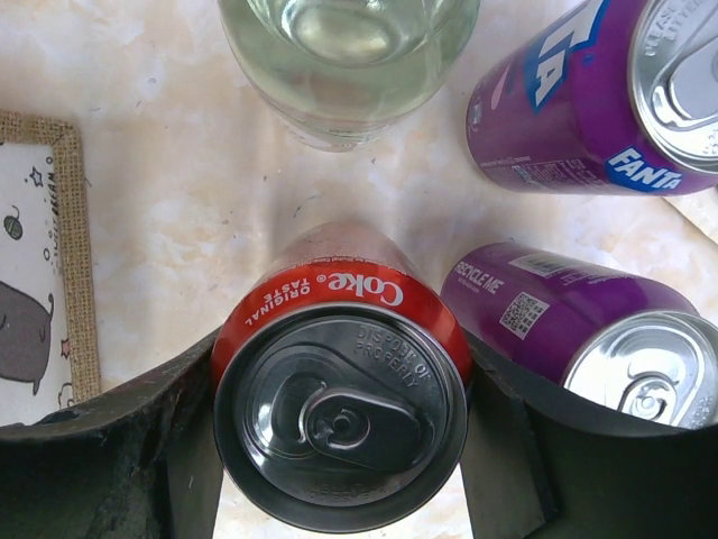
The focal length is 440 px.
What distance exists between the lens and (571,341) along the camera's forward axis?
0.12 m

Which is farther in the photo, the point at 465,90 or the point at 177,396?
the point at 465,90

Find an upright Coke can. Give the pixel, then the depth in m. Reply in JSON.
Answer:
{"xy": [341, 416], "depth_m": 0.091}

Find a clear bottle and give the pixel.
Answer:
(349, 56)

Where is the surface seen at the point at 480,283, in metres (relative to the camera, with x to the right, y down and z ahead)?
(0.050, 0.004, 0.179)

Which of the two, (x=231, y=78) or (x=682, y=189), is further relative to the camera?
(x=231, y=78)

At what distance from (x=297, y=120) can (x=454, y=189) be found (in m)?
0.12

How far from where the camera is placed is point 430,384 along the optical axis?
95 millimetres

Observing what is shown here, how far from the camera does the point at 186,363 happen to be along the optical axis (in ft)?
0.35

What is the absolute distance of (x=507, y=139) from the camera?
0.541 ft

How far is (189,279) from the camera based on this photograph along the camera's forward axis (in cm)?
21.6

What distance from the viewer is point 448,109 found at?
0.21 metres

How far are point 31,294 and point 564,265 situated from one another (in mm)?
201

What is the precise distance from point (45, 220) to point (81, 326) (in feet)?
0.18

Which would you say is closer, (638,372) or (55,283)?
(638,372)

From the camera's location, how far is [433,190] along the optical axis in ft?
0.71

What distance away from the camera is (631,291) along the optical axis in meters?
0.12

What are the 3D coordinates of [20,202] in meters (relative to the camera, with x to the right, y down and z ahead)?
(-0.135, -0.028, 0.173)

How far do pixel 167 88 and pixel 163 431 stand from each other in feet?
0.56
